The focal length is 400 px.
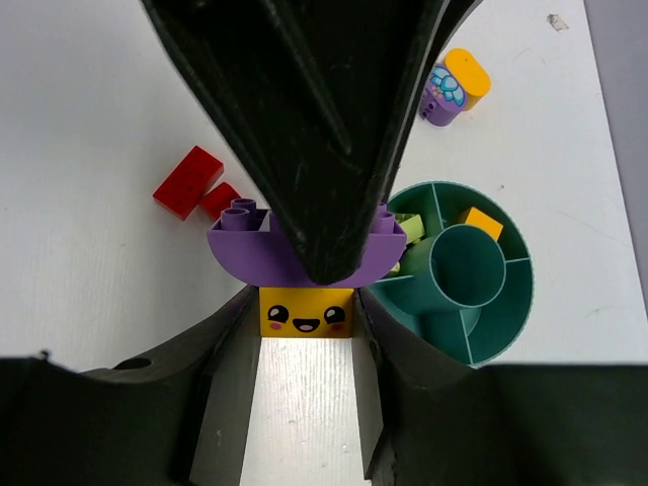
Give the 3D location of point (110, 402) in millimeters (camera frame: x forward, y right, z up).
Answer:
(46, -25, -18)

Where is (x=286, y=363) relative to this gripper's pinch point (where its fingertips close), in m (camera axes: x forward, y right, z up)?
(0.213, -0.029, -0.089)

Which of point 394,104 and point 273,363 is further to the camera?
point 273,363

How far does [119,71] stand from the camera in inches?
15.37

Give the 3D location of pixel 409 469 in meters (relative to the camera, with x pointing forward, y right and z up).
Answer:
(0.064, 0.014, -0.036)

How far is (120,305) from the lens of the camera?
0.345 metres

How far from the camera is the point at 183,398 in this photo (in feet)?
0.216

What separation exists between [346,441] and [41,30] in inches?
19.27

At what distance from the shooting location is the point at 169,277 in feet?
1.175

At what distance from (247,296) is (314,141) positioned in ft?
0.217

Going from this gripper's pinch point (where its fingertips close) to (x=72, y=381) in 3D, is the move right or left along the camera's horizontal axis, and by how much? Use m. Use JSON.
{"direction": "left", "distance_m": 0.020}

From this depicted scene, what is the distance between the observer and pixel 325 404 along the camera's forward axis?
36.2 centimetres

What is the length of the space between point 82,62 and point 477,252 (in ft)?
1.347

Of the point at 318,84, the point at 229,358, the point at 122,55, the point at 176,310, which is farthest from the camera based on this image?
the point at 122,55

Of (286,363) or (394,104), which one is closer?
(394,104)

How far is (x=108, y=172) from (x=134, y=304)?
126 mm

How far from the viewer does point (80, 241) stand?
0.349m

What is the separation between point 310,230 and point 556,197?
1.522ft

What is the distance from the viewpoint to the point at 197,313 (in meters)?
0.356

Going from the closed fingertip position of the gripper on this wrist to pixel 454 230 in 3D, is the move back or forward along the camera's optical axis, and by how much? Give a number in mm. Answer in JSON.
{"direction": "forward", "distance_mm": 152}

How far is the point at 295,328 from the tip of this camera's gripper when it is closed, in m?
0.017

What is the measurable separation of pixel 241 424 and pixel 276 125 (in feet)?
0.272

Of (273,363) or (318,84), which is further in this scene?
(273,363)

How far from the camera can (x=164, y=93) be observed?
39.5 centimetres

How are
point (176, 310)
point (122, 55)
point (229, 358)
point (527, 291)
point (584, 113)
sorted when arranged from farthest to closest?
point (584, 113) → point (122, 55) → point (176, 310) → point (527, 291) → point (229, 358)

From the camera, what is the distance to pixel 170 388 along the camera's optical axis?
2.38 inches

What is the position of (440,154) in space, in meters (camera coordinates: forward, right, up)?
(0.444, 0.131, 0.106)
